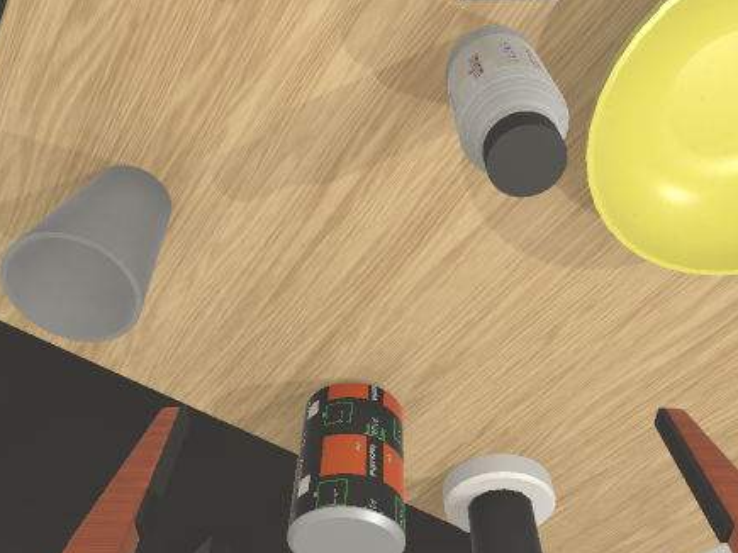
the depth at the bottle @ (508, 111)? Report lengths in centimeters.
The depth is 23.9 cm.
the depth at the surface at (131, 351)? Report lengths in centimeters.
The depth is 44.2 cm.
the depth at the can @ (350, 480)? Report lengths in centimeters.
The depth is 38.1 cm.
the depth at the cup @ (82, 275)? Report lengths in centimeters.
The depth is 34.1 cm.
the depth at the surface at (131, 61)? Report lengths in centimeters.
The depth is 31.9 cm.
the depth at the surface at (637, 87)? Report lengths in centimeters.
The depth is 31.3 cm.
